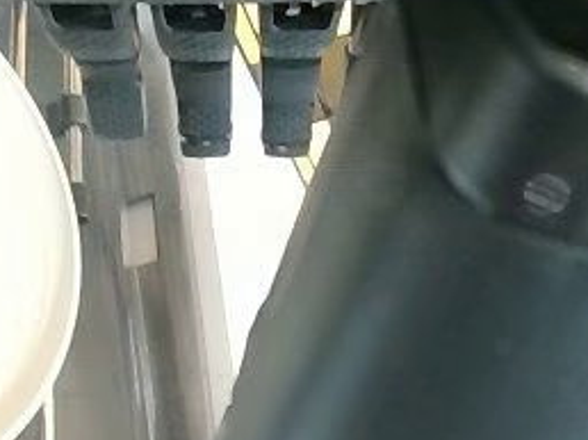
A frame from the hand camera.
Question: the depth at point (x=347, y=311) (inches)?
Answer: 2.4

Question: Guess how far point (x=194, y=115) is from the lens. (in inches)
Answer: 6.0

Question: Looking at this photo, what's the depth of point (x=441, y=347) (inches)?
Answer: 2.3

